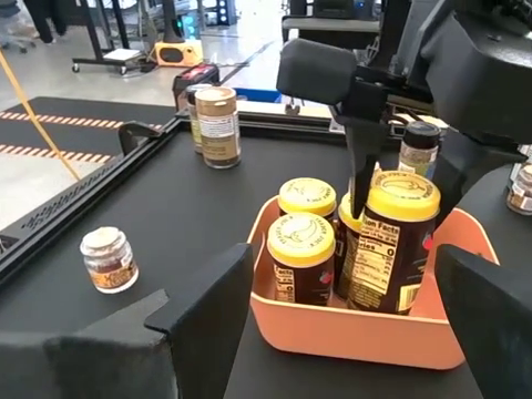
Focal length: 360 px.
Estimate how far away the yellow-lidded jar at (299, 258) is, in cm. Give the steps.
Physical span ~ 4.3 cm
Edges: (273, 258), (333, 258)
Apparent span = 333 - 273 = 60 px
Depth = focal length * physical span / apparent span = 360 * 4.3 / 60 = 25.8 cm
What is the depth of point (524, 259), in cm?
40.9
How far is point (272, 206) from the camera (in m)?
0.349
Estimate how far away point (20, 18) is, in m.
4.523
